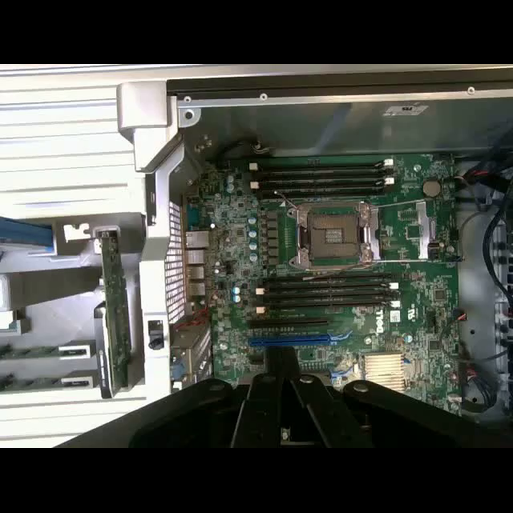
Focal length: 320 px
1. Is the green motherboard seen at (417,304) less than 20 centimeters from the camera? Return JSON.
{"estimate": false}
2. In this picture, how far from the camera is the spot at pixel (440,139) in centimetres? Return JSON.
{"estimate_cm": 31.1}
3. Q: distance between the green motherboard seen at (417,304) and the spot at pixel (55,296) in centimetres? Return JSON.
{"estimate_cm": 37.9}
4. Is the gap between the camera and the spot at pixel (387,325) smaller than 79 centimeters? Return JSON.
{"estimate": true}
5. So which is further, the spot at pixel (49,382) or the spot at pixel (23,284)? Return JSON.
{"estimate": "spot at pixel (49,382)"}
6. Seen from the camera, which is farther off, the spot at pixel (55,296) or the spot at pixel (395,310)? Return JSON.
{"estimate": "spot at pixel (395,310)"}
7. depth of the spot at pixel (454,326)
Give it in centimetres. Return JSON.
{"estimate_cm": 35.5}
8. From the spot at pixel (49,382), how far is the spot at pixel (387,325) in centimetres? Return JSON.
{"estimate_cm": 40.2}
